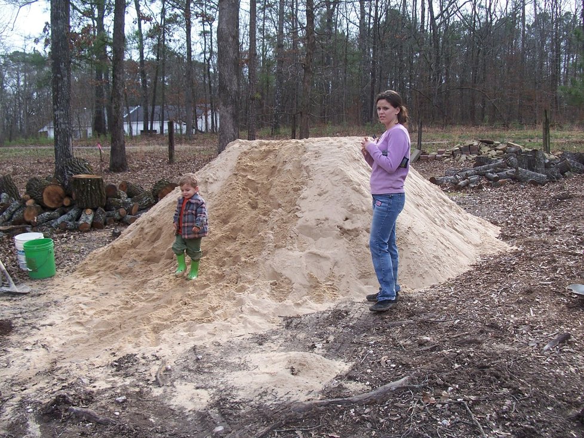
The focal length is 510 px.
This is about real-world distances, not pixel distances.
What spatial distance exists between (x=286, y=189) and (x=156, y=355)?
251 cm

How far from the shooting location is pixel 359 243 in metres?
4.90

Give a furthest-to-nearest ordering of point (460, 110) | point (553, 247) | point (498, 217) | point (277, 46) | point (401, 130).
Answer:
point (460, 110) → point (277, 46) → point (498, 217) → point (553, 247) → point (401, 130)

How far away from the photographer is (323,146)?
588cm

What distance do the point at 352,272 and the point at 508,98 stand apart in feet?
85.2

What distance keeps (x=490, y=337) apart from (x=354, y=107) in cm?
2606

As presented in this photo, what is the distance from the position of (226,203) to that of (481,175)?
26.9 feet

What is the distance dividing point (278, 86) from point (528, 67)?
14832 millimetres

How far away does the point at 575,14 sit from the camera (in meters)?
28.0

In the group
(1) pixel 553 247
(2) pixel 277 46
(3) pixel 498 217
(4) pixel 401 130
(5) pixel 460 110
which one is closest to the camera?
(4) pixel 401 130

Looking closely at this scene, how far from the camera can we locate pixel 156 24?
15.4m

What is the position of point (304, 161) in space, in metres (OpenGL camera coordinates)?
(0.15, 0.66, -5.82)

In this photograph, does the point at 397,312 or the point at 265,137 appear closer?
the point at 397,312

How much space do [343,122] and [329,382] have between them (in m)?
23.5

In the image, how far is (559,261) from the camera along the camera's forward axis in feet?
15.6

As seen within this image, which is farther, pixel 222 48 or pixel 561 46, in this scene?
pixel 561 46

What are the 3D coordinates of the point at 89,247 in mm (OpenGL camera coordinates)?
(-2808, -402, -7035)

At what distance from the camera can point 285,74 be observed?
86.7 ft

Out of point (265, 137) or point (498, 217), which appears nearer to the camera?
point (498, 217)

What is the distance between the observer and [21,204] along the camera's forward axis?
8508 mm

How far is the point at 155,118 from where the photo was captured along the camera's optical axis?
56375mm

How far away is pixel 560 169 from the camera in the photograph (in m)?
11.8

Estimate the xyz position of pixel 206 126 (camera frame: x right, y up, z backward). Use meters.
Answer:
(-5.90, 6.35, -34.88)
